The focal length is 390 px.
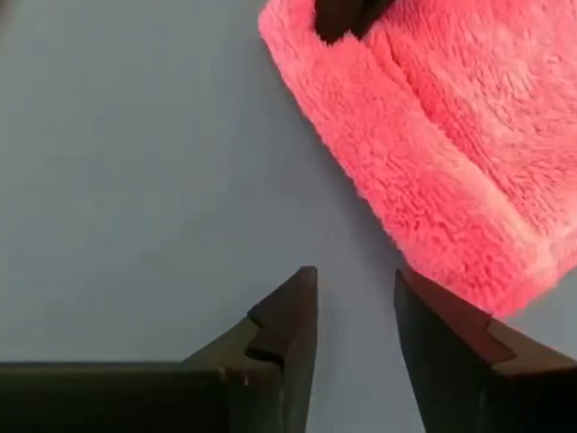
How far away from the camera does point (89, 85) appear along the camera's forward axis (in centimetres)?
16.1

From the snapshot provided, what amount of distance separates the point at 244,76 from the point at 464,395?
147 mm

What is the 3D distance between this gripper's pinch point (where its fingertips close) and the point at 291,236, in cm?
4.7

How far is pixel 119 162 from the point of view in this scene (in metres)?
0.15

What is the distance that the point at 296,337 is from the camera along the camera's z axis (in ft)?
0.24

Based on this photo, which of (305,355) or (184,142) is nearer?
(305,355)

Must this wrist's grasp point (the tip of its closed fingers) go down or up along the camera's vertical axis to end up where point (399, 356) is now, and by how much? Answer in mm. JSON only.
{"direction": "down", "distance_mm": 32}

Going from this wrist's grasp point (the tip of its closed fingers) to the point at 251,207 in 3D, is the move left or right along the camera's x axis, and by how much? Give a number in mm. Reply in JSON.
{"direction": "left", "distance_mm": 32}

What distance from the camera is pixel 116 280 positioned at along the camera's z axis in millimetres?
140

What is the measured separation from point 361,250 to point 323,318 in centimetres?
3.0

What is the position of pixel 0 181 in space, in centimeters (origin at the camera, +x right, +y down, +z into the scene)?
(-10.4, -1.3, 14.7)

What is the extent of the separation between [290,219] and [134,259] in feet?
0.19

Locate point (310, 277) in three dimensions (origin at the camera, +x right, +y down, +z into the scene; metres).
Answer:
(0.006, 0.015, 0.096)

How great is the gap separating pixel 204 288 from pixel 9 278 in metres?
0.07

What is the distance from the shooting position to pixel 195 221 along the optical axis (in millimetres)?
149

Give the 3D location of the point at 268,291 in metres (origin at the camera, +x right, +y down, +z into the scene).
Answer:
(-0.007, 0.027, 0.144)

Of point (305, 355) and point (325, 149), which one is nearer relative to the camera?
point (305, 355)

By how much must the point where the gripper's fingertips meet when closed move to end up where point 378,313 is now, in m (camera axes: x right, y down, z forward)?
(0.016, 0.017, 0.036)

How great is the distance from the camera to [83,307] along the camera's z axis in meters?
0.14

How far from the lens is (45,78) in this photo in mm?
160

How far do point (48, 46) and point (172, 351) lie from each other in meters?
0.13

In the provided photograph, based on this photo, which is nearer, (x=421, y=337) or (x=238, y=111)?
(x=421, y=337)

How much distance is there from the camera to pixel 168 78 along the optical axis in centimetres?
16.5

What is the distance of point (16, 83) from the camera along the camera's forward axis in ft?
0.52

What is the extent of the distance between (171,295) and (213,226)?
29 millimetres
